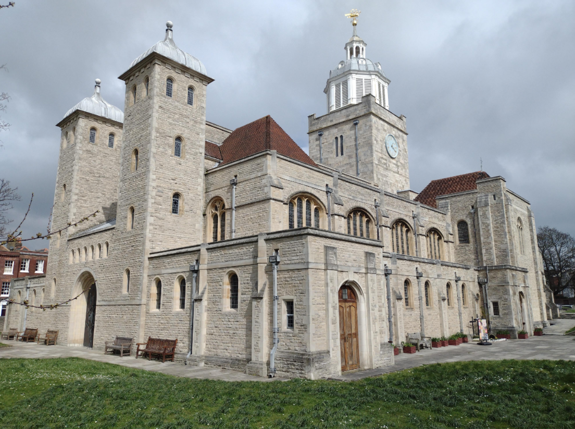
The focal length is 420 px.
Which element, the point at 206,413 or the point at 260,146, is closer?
the point at 206,413

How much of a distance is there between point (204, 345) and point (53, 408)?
831 cm

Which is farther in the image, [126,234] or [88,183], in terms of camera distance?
[88,183]

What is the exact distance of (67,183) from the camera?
2956 centimetres

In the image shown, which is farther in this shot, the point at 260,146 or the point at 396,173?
the point at 396,173

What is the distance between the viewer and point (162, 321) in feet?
65.4

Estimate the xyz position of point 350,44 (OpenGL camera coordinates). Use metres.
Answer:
(6.67, 17.94, -44.66)

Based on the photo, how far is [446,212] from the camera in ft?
122

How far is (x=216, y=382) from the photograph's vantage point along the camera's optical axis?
12.5 m

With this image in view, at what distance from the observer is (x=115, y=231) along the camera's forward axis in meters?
23.6

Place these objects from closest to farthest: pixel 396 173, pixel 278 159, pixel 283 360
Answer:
pixel 283 360 < pixel 278 159 < pixel 396 173

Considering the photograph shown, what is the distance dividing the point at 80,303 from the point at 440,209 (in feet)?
96.5

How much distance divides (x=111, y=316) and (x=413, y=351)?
1593 centimetres

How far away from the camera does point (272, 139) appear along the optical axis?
78.5ft

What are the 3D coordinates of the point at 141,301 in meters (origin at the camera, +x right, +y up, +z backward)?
(-7.16, -4.26, -20.78)

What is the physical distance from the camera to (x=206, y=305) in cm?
1806

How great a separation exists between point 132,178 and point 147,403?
51.6 feet

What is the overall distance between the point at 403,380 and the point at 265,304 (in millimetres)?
5450

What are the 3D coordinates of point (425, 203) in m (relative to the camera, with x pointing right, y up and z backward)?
(12.93, 1.07, -39.66)

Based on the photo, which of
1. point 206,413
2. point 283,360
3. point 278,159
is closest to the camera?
point 206,413

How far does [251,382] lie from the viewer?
12648 mm

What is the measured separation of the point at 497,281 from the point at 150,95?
27.4m

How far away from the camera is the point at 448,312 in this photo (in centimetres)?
2805
